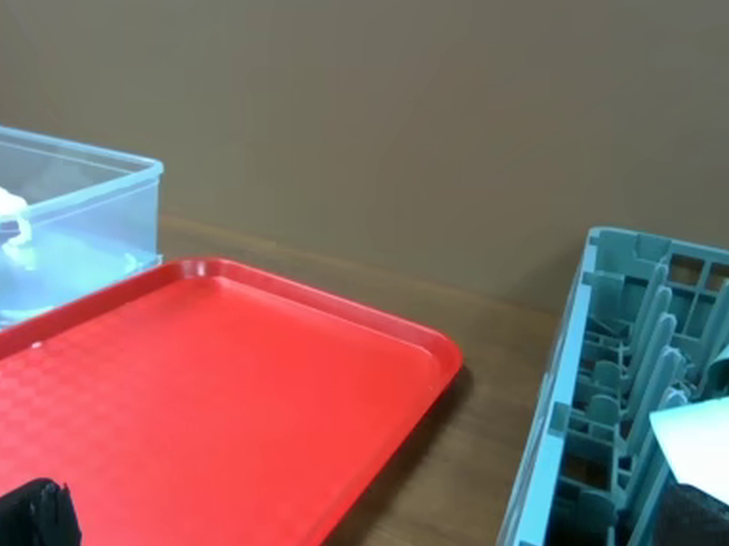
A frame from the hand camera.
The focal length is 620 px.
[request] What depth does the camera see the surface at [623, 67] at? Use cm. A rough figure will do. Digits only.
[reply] 52
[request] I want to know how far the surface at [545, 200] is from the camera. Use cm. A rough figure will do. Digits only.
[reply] 59
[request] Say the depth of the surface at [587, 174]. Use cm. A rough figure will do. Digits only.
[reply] 56
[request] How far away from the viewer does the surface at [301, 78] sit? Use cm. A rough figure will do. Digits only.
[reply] 65
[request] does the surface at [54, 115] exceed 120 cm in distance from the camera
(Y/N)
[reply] N
